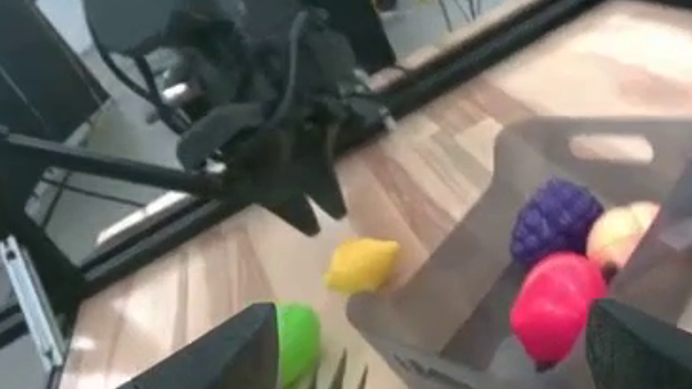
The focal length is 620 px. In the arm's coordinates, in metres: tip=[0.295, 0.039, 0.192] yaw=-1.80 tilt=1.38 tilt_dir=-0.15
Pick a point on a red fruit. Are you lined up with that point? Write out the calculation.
Red fruit: pixel (565, 287)
Going straight down, the gripper lands: below the picture
Error right in the picture ≈ 0.031 m
Error up in the picture ≈ 0.172 m
Picture right, in the arm's axes = (cos(yaw), sin(yaw)) = (cos(-1.80), sin(-1.80)) = (-0.227, -0.974)
Picture up, in the arm's axes = (-sin(yaw), cos(yaw)) = (0.974, -0.227)
Move = error right × picture right + error up × picture up = 0.031 × (-0.227, -0.974) + 0.172 × (0.974, -0.227) = (0.160, -0.069) m
Goal = tip + move = (0.295, 0.039) + (0.160, -0.069) = (0.455, -0.030) m
Length of the move = √(0.160² + (-0.069)²) = 0.174 m
Lined up (within 0.02 m)? 0.174 ≥ 0.02, so no
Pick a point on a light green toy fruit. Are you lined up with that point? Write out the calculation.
Light green toy fruit: pixel (300, 334)
Going straight down, the gripper lands: below the picture
Error right in the picture ≈ -0.146 m
Error up in the picture ≈ 0.233 m
Picture right, in the arm's axes = (cos(yaw), sin(yaw)) = (cos(-1.80), sin(-1.80)) = (-0.227, -0.974)
Picture up, in the arm's axes = (-sin(yaw), cos(yaw)) = (0.974, -0.227)
Move = error right × picture right + error up × picture up = -0.146 × (-0.227, -0.974) + 0.233 × (0.974, -0.227) = (0.260, 0.089) m
Goal = tip + move = (0.295, 0.039) + (0.260, 0.089) = (0.555, 0.128) m
Length of the move = √(0.260² + 0.089²) = 0.275 m
Lined up (within 0.02 m)? 0.275 ≥ 0.02, so no
